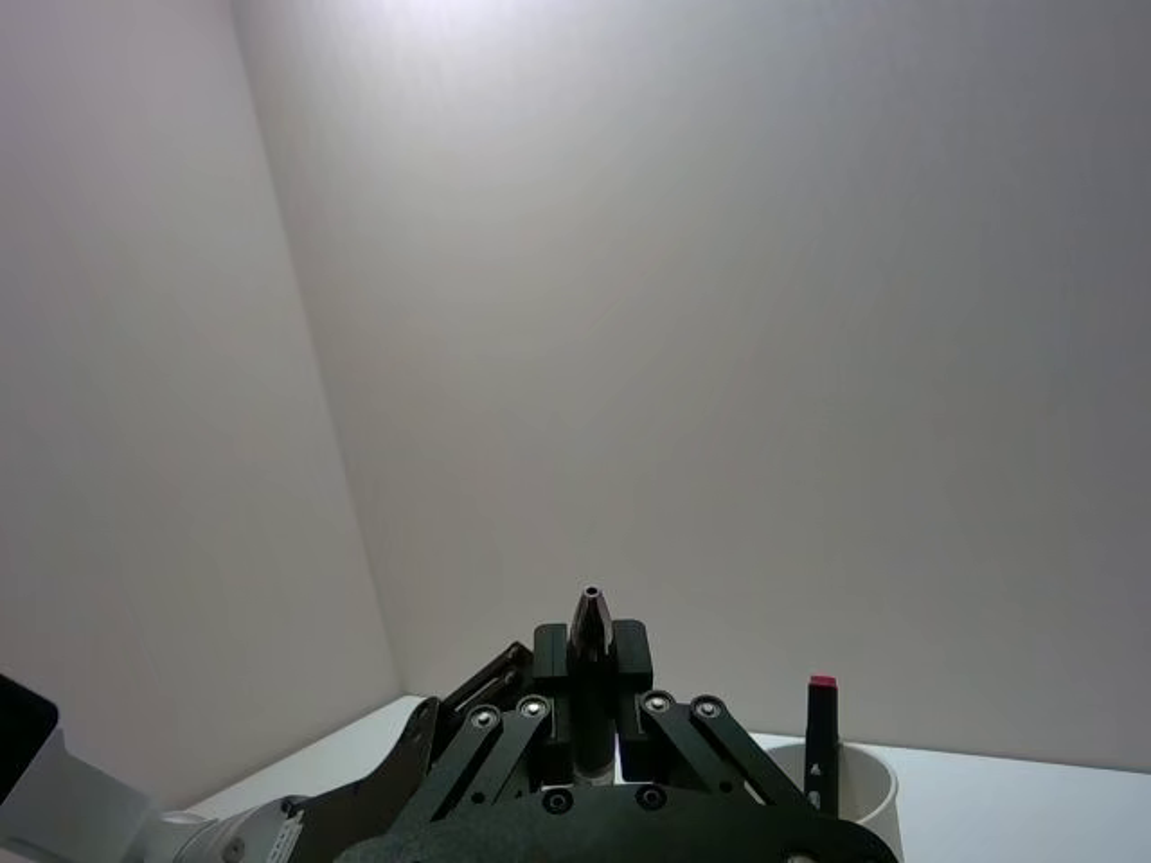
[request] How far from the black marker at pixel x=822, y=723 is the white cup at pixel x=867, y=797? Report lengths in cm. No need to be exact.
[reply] 4
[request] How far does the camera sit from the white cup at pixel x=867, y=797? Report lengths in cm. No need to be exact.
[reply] 34
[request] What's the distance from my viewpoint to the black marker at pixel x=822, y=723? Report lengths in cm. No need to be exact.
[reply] 37
